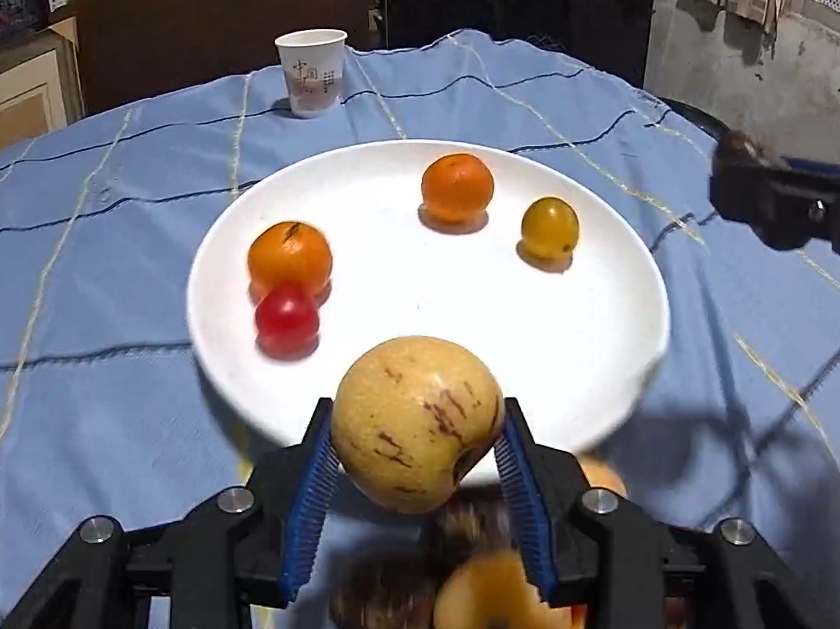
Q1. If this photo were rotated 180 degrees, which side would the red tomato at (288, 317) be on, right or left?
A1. right

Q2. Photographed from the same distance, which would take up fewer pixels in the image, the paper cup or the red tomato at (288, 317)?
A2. the red tomato

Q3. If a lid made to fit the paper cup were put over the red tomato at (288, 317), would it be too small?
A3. no

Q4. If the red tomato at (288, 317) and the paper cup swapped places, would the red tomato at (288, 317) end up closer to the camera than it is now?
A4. no

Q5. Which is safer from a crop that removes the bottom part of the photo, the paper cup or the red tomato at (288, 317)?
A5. the paper cup

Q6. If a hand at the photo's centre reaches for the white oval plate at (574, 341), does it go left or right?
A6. right

